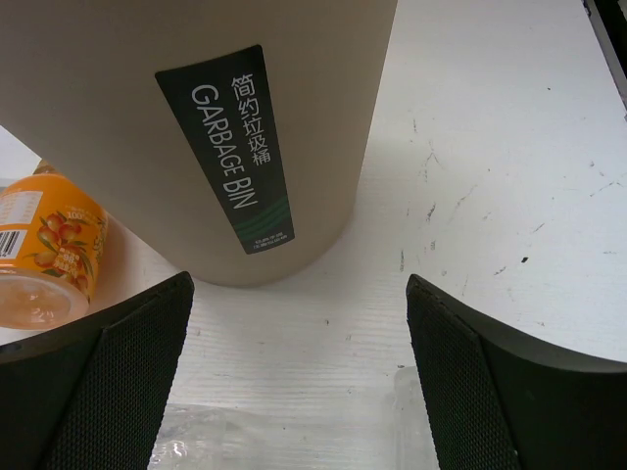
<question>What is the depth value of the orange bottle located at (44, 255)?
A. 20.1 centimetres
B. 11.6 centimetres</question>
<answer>A</answer>
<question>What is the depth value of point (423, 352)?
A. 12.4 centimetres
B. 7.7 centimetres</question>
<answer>A</answer>
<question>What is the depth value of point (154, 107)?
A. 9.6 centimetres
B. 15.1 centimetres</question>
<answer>A</answer>
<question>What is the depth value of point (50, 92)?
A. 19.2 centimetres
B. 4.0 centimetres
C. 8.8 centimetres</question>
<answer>C</answer>
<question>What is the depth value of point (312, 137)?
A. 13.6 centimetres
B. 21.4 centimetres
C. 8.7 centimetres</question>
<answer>A</answer>
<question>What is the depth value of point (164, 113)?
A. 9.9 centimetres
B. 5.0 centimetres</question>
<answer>A</answer>
